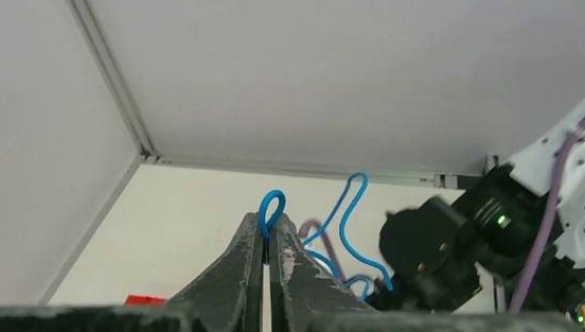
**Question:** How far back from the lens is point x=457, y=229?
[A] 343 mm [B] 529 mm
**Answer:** [A]

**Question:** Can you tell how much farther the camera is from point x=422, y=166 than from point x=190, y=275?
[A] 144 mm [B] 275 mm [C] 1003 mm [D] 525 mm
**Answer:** [A]

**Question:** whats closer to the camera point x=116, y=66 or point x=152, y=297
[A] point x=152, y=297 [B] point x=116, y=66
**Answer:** [A]

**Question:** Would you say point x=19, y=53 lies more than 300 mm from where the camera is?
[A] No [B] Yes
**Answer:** [B]

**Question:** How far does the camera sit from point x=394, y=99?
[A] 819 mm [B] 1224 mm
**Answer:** [A]

